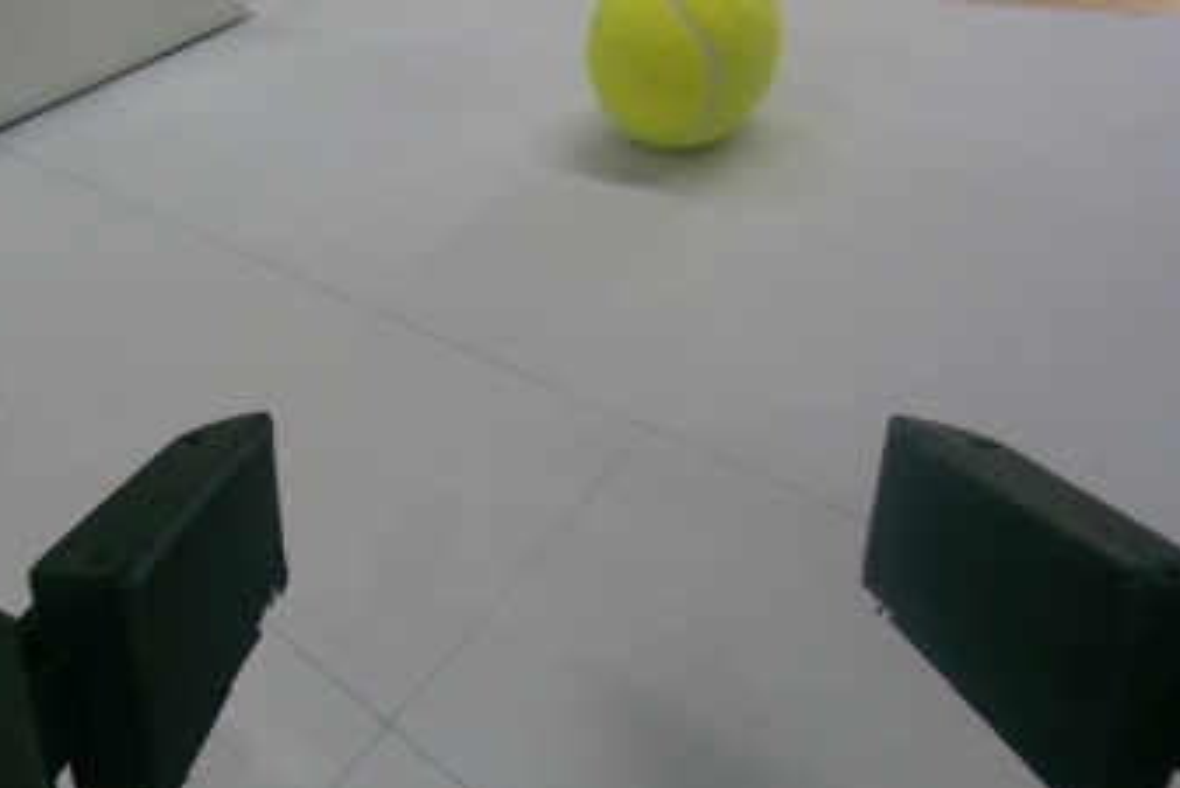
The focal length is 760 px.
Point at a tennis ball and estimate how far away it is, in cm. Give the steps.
Pixel: (681, 54)
Edge pixels: (590, 73), (772, 73)
Span in pixels = 772 − 590 = 182 px
Actual span ≈ 6.1 cm
Distance = focal length × actual span ÷ span in pixels = 760 × 6.1 ÷ 182 = 25.5 cm
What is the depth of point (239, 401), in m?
0.219
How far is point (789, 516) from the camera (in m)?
0.166
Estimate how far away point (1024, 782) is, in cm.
12.4
